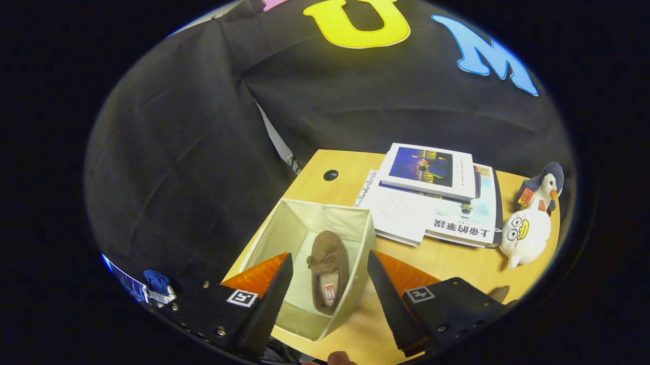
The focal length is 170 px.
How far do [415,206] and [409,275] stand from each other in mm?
277

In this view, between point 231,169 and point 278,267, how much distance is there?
75.3 cm

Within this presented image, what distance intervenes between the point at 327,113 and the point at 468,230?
64.9 cm

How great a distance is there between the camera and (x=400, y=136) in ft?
1.852

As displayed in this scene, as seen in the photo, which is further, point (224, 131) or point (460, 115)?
point (224, 131)

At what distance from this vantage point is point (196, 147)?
55.5 cm

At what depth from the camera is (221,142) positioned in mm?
645

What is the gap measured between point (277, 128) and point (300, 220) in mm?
647

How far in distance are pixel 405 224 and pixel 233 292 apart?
327mm

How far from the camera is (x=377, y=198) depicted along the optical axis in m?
0.379

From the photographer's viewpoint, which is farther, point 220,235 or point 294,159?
point 294,159

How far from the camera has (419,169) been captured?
0.360 metres

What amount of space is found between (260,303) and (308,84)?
70.2cm

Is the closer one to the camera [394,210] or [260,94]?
[394,210]

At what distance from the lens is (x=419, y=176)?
347mm

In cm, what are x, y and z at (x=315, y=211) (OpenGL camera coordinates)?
(-1.9, -6.6, -32.3)

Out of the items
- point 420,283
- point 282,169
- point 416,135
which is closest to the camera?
point 420,283

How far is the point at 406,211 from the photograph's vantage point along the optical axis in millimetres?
325

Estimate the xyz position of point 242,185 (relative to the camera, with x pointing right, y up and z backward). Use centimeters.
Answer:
(-42.0, -1.3, -79.2)

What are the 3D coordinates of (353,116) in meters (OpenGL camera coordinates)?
(0.105, 0.292, -0.592)

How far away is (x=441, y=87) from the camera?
338mm

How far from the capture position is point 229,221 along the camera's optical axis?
0.761 metres

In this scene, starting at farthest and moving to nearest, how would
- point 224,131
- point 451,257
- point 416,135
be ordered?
1. point 224,131
2. point 416,135
3. point 451,257
